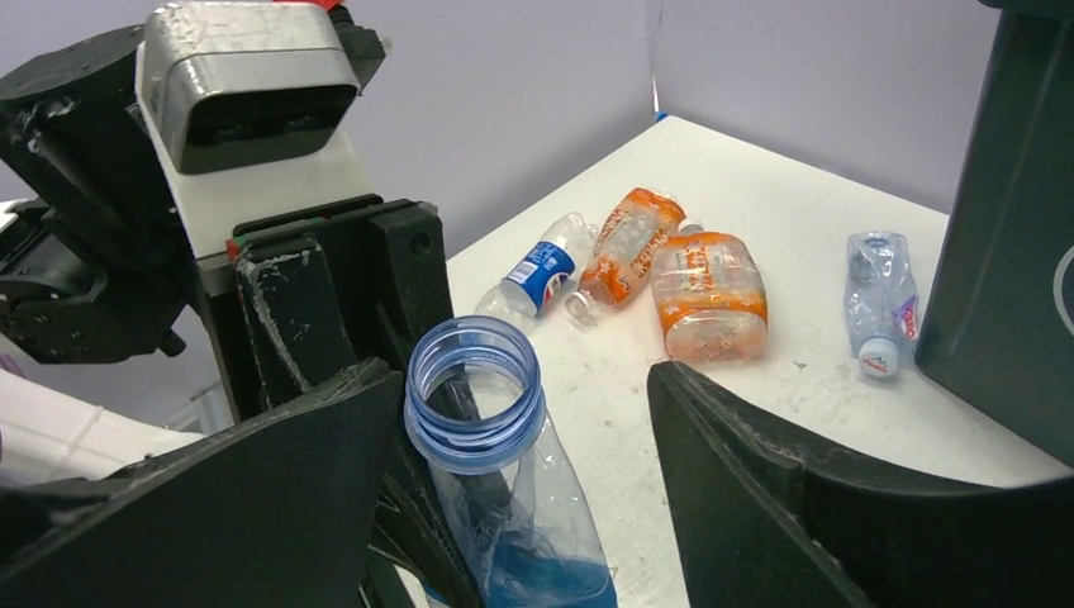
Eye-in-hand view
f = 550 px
If objects are stored in an array ordered by image column, with index 0 at the left, which gets the last index: the blue-capped bottle at (516, 300) or the slim orange bottle at (709, 300)?
(A) the slim orange bottle
(B) the blue-capped bottle
Answer:
(A) the slim orange bottle
The slim orange bottle at (709, 300) should sit in the middle of the final image. Adding canvas is not allowed, only trimming: which side, left or right?
(A) left
(B) right
Answer:
(A) left
